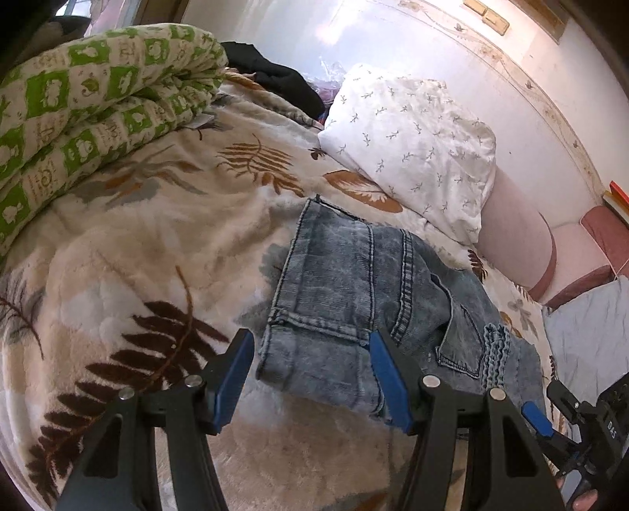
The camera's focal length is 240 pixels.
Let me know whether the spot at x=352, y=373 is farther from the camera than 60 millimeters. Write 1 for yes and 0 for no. 1
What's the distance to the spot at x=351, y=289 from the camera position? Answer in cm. 16.8 centimeters
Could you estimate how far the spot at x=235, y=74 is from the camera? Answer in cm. 37.4 centimeters
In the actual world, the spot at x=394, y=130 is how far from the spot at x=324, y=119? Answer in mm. 165 millimeters
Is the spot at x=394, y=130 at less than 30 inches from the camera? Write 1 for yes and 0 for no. 1
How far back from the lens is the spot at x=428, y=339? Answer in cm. 16.7 centimeters
